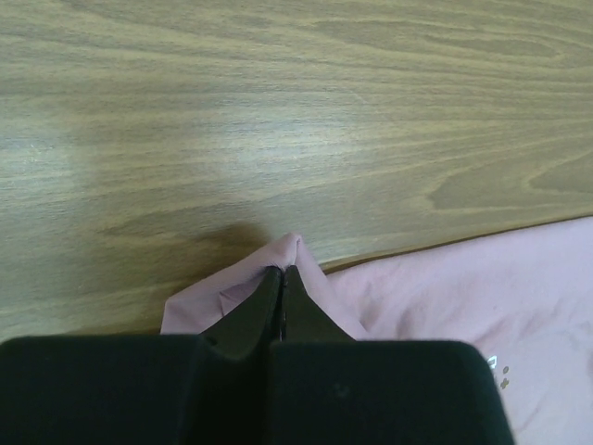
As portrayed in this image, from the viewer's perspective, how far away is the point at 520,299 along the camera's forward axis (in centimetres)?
30.4

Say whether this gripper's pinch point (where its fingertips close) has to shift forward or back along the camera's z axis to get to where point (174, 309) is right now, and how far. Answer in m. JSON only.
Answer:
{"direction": "forward", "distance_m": 0.022}

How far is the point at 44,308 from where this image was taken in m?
0.15

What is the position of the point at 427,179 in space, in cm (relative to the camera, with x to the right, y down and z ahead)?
(8.3, -3.1, 23.5)

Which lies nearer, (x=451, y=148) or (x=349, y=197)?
(x=349, y=197)

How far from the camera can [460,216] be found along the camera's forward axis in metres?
0.26

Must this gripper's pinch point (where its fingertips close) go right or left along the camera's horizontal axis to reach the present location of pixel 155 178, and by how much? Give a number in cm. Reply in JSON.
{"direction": "left", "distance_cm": 5.8}

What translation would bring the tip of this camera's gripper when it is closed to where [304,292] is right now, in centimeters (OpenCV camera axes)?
(0.8, 0.1, -3.8)

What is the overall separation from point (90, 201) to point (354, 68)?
14.7 cm

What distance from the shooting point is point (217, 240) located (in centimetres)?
18.1

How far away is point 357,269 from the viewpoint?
22.1cm

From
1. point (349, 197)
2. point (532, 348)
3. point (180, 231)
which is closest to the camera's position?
point (180, 231)

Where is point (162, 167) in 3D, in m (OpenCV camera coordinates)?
(-0.061, -0.027, 0.163)

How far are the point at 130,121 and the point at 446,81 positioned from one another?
0.18m

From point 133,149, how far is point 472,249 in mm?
232

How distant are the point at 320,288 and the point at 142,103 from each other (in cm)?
12.5

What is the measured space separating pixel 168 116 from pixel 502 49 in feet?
0.73

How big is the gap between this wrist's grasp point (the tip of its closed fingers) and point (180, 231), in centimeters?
5.7

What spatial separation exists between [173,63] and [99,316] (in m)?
0.12

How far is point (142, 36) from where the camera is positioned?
0.489 feet

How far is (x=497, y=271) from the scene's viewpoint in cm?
28.2

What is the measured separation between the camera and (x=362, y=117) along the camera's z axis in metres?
0.20

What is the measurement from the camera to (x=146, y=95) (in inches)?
6.07

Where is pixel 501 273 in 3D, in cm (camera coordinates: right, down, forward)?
(16.1, 3.6, 28.5)

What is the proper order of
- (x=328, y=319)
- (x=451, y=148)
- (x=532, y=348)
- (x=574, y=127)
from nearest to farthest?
(x=328, y=319) → (x=451, y=148) → (x=574, y=127) → (x=532, y=348)

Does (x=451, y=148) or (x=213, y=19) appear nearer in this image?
(x=213, y=19)

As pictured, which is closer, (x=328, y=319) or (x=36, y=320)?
(x=328, y=319)
